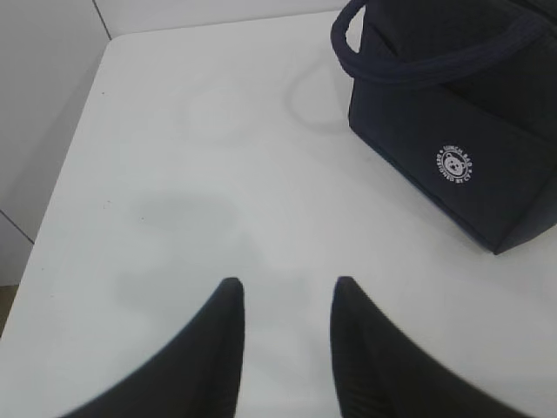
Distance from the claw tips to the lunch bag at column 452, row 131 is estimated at 28 cm.
